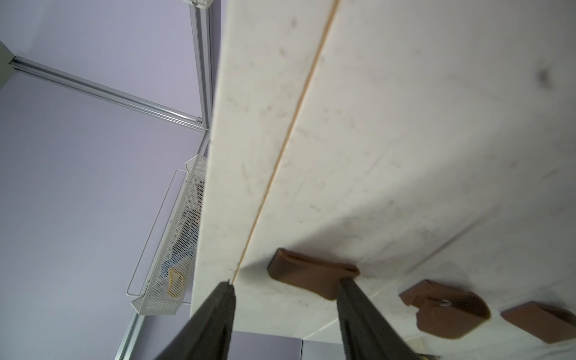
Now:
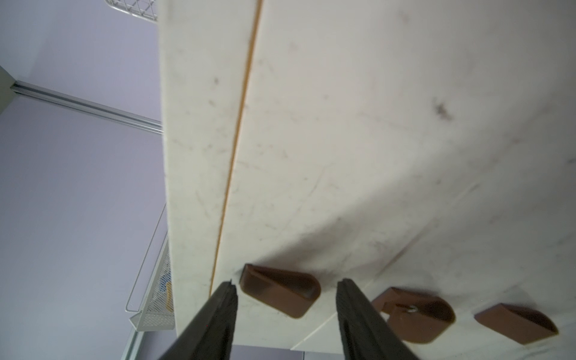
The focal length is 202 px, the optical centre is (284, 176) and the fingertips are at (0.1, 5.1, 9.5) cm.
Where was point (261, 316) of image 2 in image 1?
[281, 305]
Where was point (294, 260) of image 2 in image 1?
[331, 246]
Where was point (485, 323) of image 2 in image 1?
[511, 320]
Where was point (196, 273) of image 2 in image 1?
[224, 256]
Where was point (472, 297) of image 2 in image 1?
[505, 293]
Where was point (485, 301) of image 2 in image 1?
[518, 298]
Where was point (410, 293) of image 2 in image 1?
[444, 287]
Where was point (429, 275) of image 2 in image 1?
[468, 269]
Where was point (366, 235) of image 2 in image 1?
[416, 222]
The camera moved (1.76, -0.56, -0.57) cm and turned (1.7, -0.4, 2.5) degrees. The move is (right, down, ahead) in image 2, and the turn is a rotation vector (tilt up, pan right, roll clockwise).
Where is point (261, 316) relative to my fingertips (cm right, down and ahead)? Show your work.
In image 1: (281, 305)
Lens distortion: small
Corrected for the turn = (281, 305) rotated by (-1.7, 0.4, -2.5) degrees = (288, 314)
Shift in x = 288 − 261 = 27 px
Pixels from centre = 288 − 284 = 4 px
Depth = (focal length × move right − pixels from centre × move ahead) ÷ shift = (202 × 1.76 − 4 × (-0.57)) ÷ 27 = (355.52 − (-2.28)) ÷ 27 = 357.8 ÷ 27 = 13.3 cm
Right of the camera ≈ -1.5 cm
Down from the camera ≈ 8.6 cm
Offset = (right, down, depth) − fingertips = (-1.5, 8.6, 13.3) − (0.1, 5.1, 9.5) = (-1.6, 3.5, 3.8) cm
Between the fingers? no
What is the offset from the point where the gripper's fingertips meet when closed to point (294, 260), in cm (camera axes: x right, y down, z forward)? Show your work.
In image 1: (331, 246)
Lens distortion: small
Corrected for the turn = (331, 246) rotated by (-1.7, 0.4, -2.5) degrees = (336, 251)
Shift in x = 336 − 294 = 42 px
Pixels from centre = 336 − 284 = 52 px
Depth = (focal length × move right − pixels from centre × move ahead) ÷ shift = (202 × 1.76 − 52 × (-0.57)) ÷ 42 = (355.52 − (-29.64)) ÷ 42 = 385.16 ÷ 42 = 9.2 cm
Right of the camera ≈ 0.4 cm
Down from the camera ≈ 3.6 cm
Offset = (right, down, depth) − fingertips = (0.4, 3.6, 9.2) − (0.1, 5.1, 9.5) = (0.3, -1.5, -0.3) cm
Between the fingers? maybe
